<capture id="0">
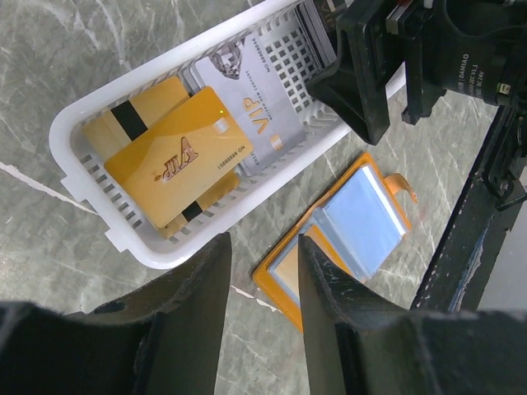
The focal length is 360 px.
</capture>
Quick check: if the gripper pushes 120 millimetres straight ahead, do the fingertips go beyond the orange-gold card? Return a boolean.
True
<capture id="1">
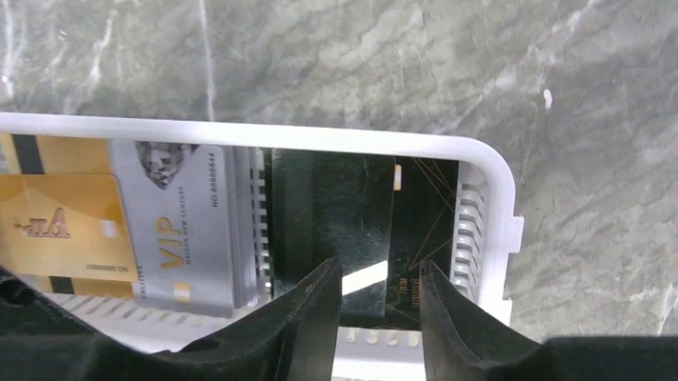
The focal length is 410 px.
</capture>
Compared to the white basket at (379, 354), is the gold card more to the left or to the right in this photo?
Left
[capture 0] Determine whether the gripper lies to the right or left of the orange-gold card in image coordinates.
Right
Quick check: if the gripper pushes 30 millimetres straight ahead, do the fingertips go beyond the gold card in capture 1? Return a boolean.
False
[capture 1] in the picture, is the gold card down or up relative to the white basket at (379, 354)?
Up
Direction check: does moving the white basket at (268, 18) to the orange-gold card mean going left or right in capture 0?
Left
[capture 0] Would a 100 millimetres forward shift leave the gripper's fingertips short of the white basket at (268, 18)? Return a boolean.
True
